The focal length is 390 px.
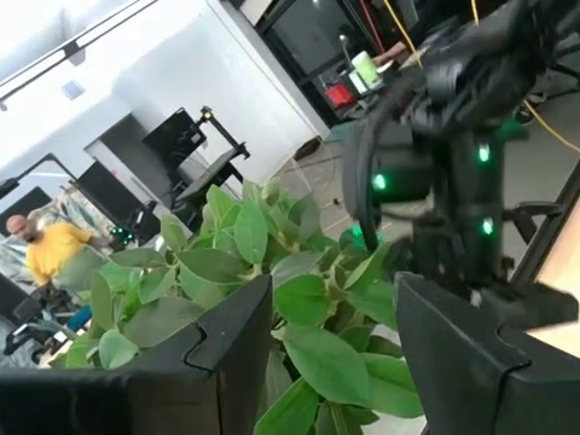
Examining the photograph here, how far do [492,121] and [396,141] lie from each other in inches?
2.77

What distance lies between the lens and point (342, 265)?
187 mm

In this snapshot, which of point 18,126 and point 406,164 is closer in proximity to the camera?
point 406,164

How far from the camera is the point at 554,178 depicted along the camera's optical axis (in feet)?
6.692

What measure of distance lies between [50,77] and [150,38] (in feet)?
3.748

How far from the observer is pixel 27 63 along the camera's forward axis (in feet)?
13.447

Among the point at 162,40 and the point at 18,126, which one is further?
the point at 162,40

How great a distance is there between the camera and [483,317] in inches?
2.93

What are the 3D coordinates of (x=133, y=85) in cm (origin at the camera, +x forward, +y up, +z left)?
(439.8, 147.7, 174.7)

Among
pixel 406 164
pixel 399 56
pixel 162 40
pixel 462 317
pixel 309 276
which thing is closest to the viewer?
pixel 462 317

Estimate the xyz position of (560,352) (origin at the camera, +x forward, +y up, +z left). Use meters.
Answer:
(0.060, -0.021, -0.043)

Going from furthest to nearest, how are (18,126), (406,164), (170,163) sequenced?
(18,126), (170,163), (406,164)

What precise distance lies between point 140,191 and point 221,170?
121.4cm

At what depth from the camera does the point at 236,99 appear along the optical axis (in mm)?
4961

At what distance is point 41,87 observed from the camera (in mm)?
4023

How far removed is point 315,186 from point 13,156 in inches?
125.03

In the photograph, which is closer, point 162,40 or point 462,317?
point 462,317

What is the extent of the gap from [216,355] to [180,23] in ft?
17.183

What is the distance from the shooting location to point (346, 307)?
0.661ft

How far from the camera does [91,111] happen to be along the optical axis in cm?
422.1

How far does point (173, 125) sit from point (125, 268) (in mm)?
3155

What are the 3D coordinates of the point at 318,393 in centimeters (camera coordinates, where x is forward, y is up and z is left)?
(15.8, -7.2, -1.2)

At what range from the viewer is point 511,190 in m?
2.195
